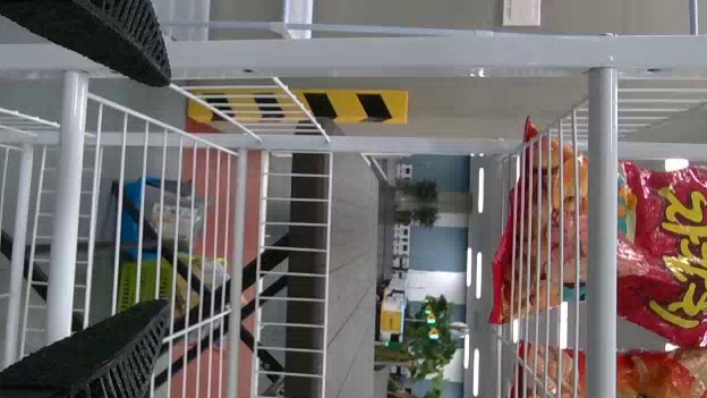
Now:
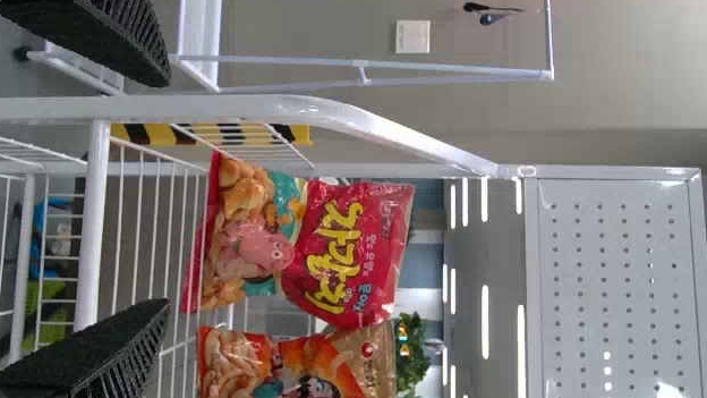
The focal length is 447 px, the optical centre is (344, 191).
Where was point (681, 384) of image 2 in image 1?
out of view
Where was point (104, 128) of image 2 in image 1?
[81, 85]
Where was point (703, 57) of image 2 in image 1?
out of view
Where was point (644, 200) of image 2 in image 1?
out of view
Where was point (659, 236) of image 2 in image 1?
out of view
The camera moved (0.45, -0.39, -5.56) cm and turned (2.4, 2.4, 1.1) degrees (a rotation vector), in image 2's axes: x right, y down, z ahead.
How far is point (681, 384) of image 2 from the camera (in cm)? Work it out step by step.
Match in image 1: out of view, so can't triangulate
Depth ≈ 46.5 cm
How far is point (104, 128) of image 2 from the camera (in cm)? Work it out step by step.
Match in image 1: (81, 85)
Lens distortion: small
Corrected for the turn = (81, 85) rotated by (-2.4, -2.4, -1.1) degrees = (56, 107)
Parallax in x = 56 − 104 = -48 px
Pixels from centre = 56 − 344 = -288 px
Depth = (focal length × move right − pixels from centre × move ahead) / parallax = (447 × 0.45 − (-288) × (-5.56)) / (-48) = (201.15 − 1601.28) / (-48) = -1400.13 / (-48) = 29.2 cm
